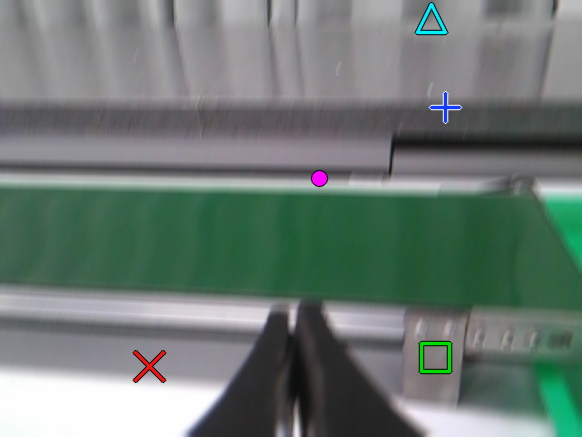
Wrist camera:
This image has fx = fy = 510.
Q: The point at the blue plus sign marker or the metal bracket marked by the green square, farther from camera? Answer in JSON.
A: {"answer": "point at the blue plus sign marker"}
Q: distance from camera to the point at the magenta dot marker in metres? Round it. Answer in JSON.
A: {"answer_m": 0.63}
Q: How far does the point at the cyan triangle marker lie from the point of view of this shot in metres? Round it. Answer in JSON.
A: {"answer_m": 1.15}
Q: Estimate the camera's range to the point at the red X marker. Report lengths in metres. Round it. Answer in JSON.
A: {"answer_m": 0.36}
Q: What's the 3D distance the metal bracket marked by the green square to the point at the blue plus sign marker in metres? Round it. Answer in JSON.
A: {"answer_m": 0.33}
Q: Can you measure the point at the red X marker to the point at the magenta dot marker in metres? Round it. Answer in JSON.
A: {"answer_m": 0.34}
